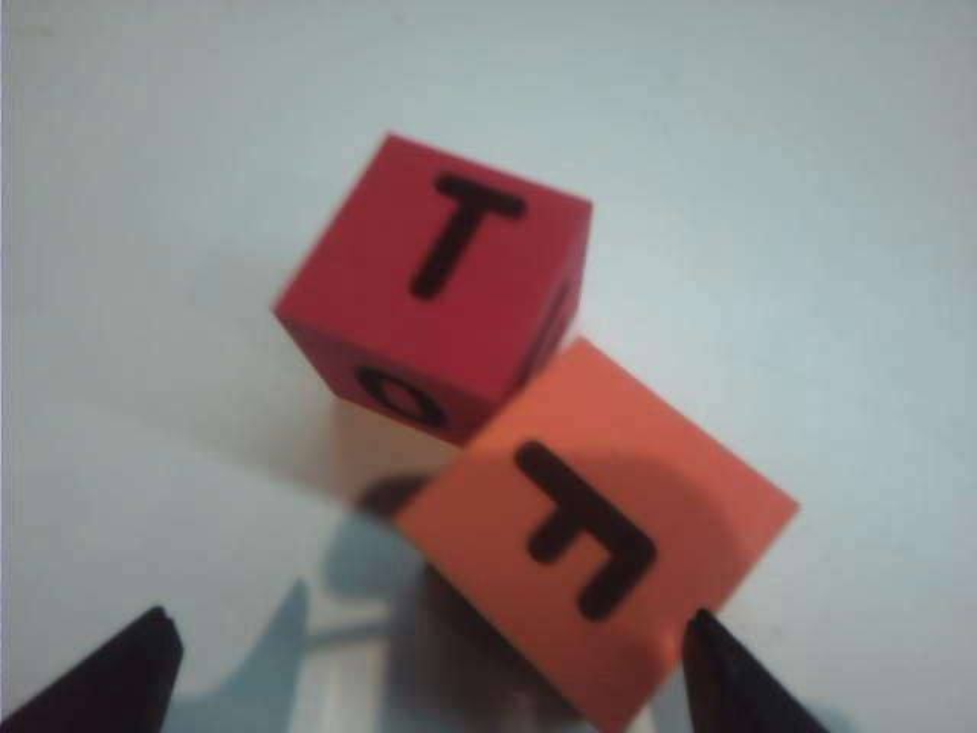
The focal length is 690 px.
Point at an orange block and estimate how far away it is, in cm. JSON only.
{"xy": [591, 519], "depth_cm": 12.2}
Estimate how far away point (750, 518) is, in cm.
12.1
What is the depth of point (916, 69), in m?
0.225
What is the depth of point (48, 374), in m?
0.194
